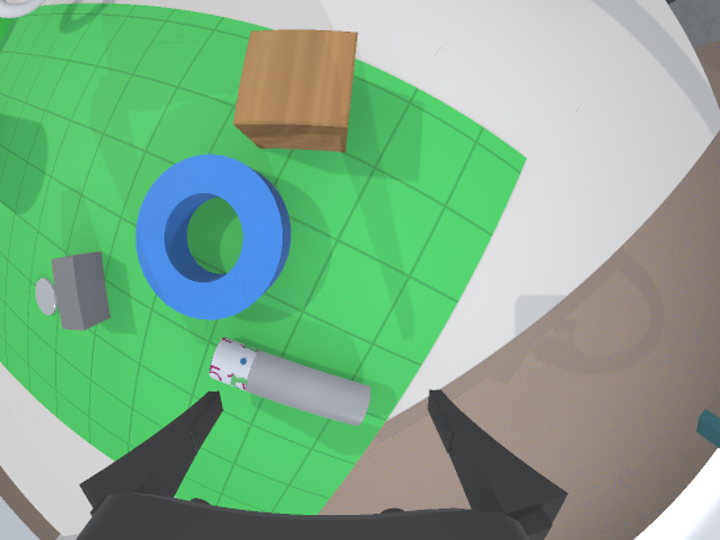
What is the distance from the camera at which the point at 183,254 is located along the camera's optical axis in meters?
0.113

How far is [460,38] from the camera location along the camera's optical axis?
113 millimetres

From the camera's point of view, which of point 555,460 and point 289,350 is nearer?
point 289,350

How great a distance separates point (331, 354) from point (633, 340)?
5.336 ft

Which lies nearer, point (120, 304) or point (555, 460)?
point (120, 304)

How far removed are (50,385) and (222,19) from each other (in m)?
0.237

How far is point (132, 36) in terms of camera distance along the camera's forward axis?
99 mm

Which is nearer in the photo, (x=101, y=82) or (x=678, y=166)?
(x=101, y=82)

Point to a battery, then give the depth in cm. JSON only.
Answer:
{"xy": [289, 382], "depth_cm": 11.3}

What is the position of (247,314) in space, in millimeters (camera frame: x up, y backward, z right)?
(-18, -125, -47)

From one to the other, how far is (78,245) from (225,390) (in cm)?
10.8

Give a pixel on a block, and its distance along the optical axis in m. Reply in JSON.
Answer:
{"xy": [297, 90], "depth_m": 0.081}

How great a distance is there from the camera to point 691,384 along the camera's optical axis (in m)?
1.185

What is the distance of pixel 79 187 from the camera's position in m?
0.110

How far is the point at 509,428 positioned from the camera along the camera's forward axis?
1060 mm

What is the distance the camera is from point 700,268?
1047mm

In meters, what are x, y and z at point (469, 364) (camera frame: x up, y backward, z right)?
(-0.044, -0.136, 0.052)

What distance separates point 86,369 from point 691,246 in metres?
2.166

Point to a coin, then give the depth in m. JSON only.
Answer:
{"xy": [46, 296], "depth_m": 0.113}

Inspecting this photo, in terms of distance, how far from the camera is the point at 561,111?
0.397 feet
